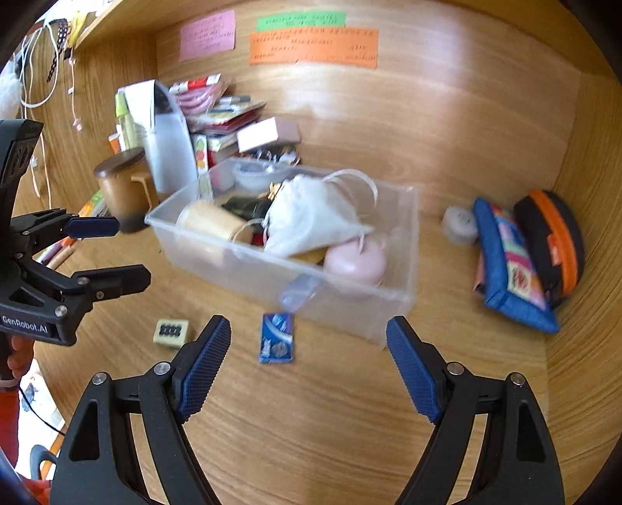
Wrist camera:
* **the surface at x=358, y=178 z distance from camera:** 11 inches
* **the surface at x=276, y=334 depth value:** 8 inches
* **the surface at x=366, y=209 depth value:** 11 inches
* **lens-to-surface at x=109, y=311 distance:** 8 inches
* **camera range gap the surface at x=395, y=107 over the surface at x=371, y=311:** 4 inches
